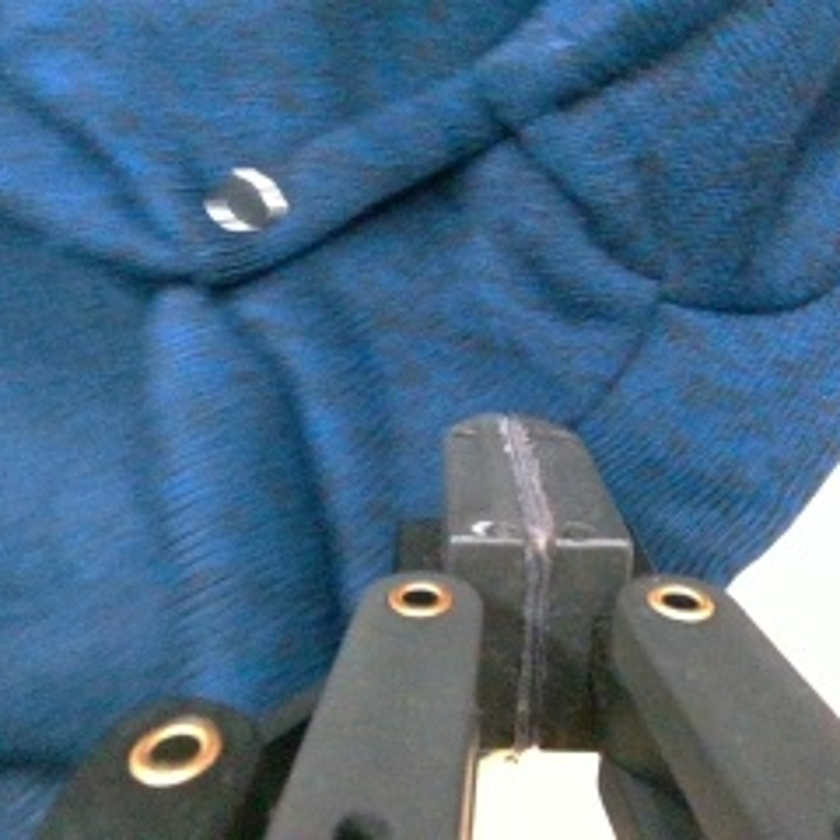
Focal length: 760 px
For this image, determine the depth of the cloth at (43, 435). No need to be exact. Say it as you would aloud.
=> Seventeen centimetres
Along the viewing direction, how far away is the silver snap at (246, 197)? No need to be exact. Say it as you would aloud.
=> Seventeen centimetres
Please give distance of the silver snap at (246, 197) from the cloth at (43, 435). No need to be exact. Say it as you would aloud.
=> Seven centimetres
